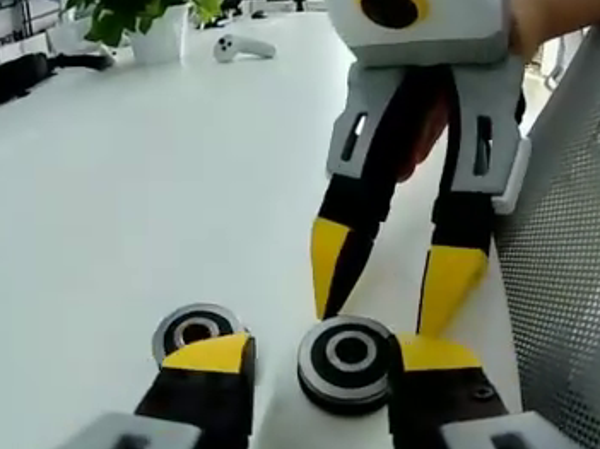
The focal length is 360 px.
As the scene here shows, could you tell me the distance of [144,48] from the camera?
0.679 metres

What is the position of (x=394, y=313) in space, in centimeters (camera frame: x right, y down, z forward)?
(4.6, 4.5, 17.3)

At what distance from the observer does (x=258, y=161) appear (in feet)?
1.005

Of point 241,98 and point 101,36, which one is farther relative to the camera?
point 101,36

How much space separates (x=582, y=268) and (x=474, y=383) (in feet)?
0.469

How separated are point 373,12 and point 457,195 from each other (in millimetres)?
79

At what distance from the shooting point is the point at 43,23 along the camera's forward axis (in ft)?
6.391

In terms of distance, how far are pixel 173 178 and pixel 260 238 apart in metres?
0.115

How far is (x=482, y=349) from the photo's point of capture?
0.486 ft

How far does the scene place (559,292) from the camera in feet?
0.554

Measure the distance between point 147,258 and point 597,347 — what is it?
259 mm

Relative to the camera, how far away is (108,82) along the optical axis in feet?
2.024

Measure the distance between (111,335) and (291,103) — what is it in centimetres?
34.9

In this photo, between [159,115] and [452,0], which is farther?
[159,115]

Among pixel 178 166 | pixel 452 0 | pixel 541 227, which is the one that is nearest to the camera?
pixel 452 0

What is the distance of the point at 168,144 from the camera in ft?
1.141

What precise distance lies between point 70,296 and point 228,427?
0.167 m

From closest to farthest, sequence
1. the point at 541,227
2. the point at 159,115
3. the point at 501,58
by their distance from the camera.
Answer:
the point at 501,58 → the point at 541,227 → the point at 159,115

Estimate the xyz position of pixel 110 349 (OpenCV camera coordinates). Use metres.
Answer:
(-0.096, 0.066, 0.157)

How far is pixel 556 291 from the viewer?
0.563 ft

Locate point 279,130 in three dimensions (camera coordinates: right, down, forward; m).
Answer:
(-0.022, -0.096, 0.361)

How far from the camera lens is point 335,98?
17.27 inches

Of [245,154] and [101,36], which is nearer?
[245,154]
